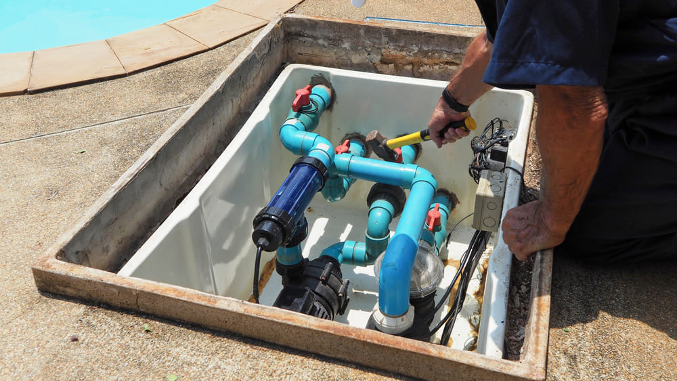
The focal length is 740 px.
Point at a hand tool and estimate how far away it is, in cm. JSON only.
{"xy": [409, 139], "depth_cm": 200.9}
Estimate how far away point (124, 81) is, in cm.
230.2
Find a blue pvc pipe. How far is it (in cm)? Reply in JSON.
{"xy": [404, 248], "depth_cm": 165.2}
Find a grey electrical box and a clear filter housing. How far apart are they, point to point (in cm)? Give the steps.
Grey electrical box: pixel (489, 201), depth ≈ 174.3 cm
Clear filter housing: pixel (420, 271), depth ≈ 181.5 cm
Gap across the image ≈ 23.2 cm
Depth gap = 181.5 − 174.3 = 7.2 cm
Distance = √(gap across the image² + depth gap²) = √(23.2² + 7.2²) = 24.3 cm
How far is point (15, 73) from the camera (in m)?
2.344
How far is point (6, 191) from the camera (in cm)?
179.8
